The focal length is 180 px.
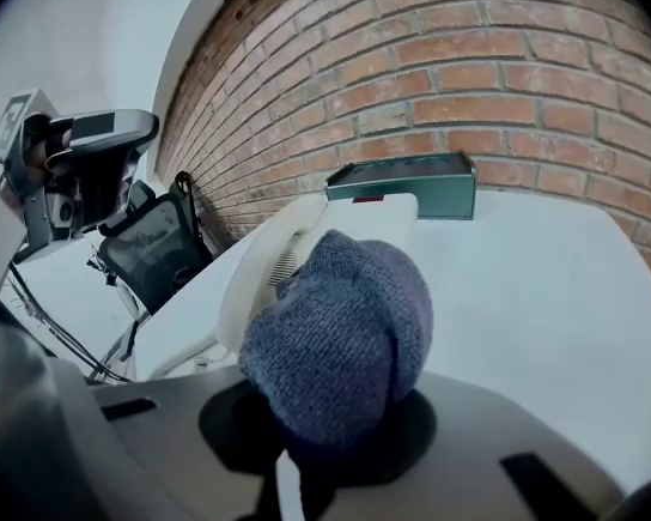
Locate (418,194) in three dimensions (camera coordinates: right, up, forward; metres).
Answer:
(0.140, 0.100, 0.249)

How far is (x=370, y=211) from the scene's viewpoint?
18.7 cm

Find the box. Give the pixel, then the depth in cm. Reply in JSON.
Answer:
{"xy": [408, 183], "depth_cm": 24.6}

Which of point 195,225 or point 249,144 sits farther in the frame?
point 195,225

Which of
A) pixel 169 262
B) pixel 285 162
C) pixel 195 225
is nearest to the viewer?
pixel 285 162

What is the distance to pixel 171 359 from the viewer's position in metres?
0.175

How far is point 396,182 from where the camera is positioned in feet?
0.833

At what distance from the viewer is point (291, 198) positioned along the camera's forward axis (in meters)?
0.634

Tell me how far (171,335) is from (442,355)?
0.368m

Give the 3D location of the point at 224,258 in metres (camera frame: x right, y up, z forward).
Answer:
(-0.243, 0.006, 0.401)

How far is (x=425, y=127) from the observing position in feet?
0.929

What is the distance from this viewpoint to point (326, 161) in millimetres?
461

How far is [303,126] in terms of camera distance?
423 mm

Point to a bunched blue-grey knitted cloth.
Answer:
(342,333)

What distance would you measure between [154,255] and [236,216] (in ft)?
1.665

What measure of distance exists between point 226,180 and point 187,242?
39.9 cm

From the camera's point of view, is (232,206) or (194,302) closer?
(194,302)

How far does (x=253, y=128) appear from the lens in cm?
51.1

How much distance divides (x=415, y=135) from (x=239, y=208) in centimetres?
89.0
